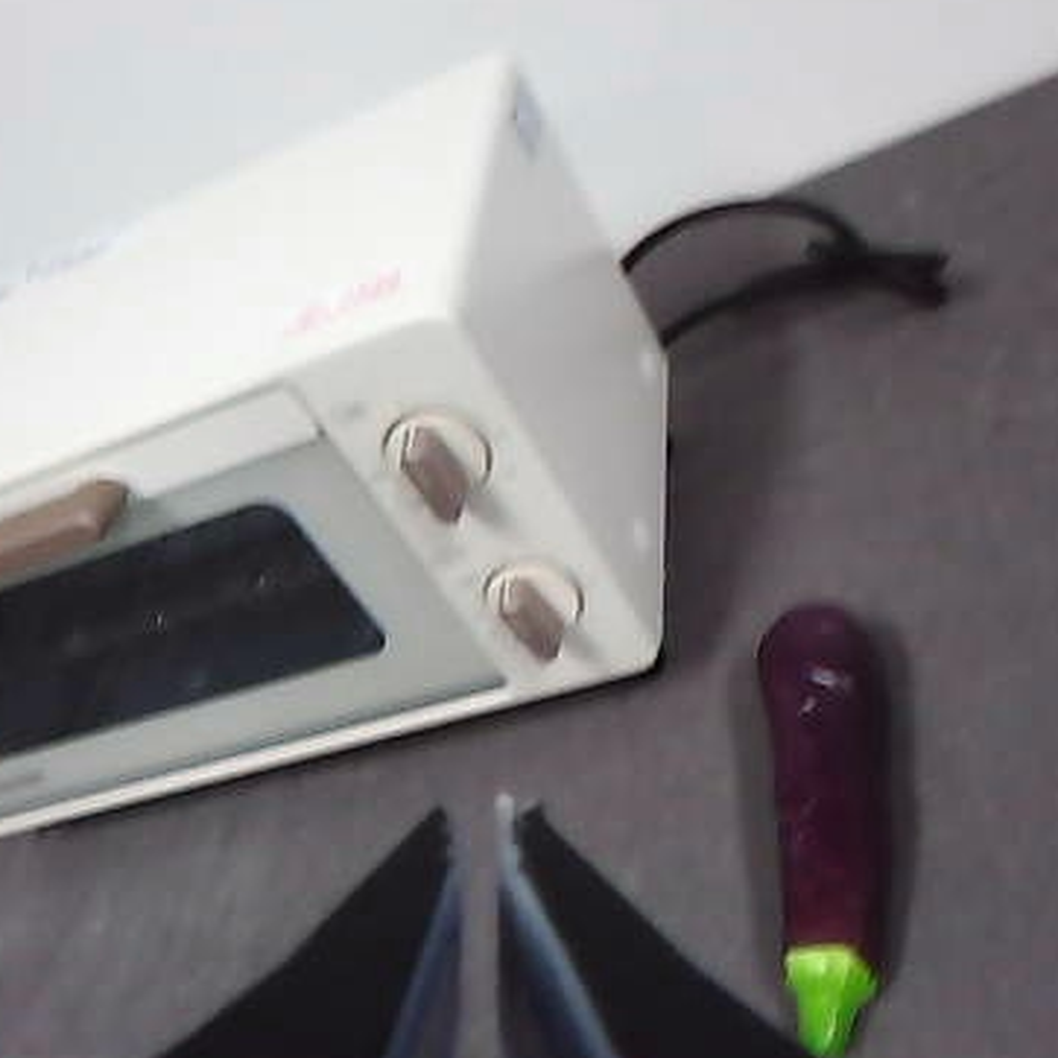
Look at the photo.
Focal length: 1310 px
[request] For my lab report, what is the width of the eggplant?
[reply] 3.4 centimetres
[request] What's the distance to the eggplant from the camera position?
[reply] 45.7 centimetres
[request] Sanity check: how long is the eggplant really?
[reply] 15.0 centimetres
